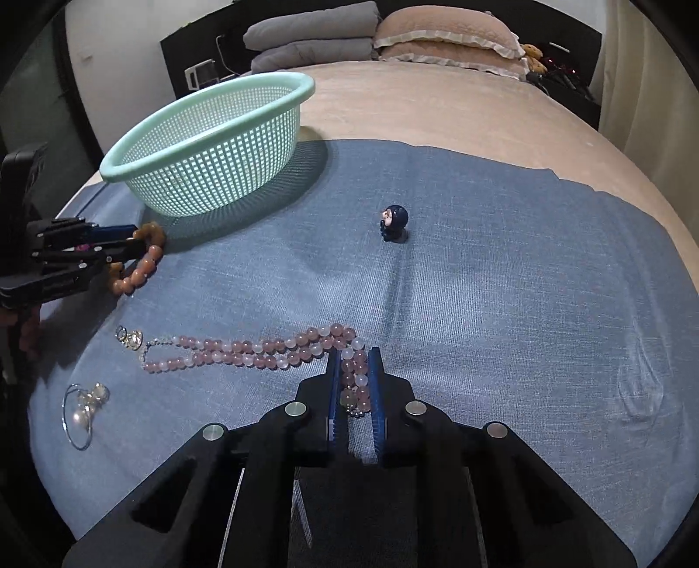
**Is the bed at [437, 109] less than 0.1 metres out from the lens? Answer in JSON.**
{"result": false}

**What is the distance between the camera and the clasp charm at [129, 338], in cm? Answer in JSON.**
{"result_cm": 12.9}

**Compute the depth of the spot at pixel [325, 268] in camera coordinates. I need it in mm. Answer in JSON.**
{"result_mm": 147}

